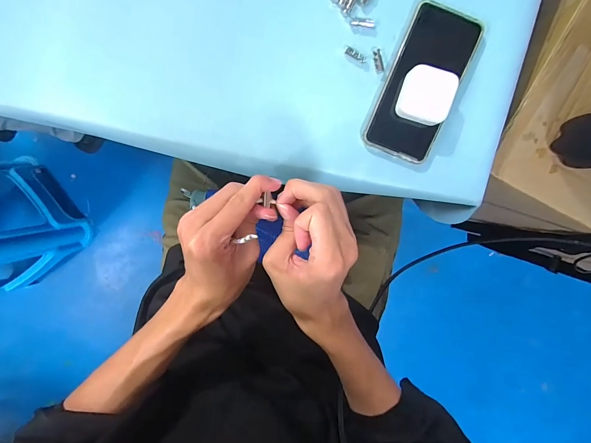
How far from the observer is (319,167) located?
394 mm

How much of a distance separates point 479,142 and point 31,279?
4.303 ft

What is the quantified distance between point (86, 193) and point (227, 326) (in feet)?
3.178

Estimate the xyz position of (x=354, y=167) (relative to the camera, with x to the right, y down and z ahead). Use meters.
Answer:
(0.070, -0.065, 0.391)

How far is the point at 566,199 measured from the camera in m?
0.458

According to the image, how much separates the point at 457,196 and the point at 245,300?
29.8cm

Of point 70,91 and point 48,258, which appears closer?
point 70,91

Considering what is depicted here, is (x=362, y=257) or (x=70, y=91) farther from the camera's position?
(x=362, y=257)

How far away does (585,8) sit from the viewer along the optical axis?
41.1 centimetres

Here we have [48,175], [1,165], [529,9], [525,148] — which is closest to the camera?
[529,9]

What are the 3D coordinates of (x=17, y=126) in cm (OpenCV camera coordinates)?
(-65.0, -22.2, 71.7)

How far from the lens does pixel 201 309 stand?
0.307 metres

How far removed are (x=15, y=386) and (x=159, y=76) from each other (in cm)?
163.2

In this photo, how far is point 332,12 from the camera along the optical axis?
36.7 centimetres

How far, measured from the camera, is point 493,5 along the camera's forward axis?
37.3cm

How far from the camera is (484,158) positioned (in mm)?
395

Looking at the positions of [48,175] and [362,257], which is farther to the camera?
[48,175]

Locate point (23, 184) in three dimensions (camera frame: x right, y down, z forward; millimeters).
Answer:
(-864, -116, 972)

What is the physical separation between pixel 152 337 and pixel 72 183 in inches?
41.19

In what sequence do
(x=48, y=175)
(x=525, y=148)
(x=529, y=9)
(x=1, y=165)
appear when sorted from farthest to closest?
(x=48, y=175), (x=1, y=165), (x=525, y=148), (x=529, y=9)

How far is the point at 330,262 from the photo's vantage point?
0.807ft

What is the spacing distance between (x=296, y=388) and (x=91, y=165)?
109.1 centimetres

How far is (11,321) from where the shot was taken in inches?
48.69
